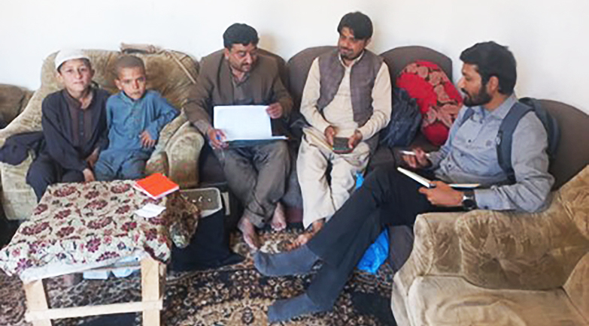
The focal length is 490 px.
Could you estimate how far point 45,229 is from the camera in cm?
174

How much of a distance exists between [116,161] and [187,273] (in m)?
0.65

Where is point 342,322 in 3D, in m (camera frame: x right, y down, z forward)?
(0.20, 0.65, 2.02)

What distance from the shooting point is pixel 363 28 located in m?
2.43

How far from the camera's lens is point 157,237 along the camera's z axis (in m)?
1.74

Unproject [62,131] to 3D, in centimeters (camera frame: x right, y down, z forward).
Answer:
(-113, -16, 241)

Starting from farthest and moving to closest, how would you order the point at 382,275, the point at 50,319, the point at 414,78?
the point at 414,78, the point at 382,275, the point at 50,319

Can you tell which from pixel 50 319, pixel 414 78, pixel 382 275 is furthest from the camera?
pixel 414 78

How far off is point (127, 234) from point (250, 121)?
1.03m

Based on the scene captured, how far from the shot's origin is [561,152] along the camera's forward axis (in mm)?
1979

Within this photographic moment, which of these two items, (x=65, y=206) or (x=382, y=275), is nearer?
(x=65, y=206)

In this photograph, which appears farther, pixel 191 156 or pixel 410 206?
pixel 191 156

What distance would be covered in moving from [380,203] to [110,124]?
1.40 meters

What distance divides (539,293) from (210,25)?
2.31m

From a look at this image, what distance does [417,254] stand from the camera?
173 cm

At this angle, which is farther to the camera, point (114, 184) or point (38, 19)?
point (38, 19)

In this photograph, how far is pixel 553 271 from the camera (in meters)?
1.69

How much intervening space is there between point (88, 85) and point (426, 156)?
1.66m

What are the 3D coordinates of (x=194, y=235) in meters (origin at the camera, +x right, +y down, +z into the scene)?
(-0.46, 0.33, 2.25)

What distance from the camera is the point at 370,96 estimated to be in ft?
8.68

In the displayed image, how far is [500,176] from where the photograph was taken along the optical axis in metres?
1.95

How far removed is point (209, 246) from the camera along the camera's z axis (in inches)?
91.1

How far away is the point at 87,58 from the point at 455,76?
2083 mm
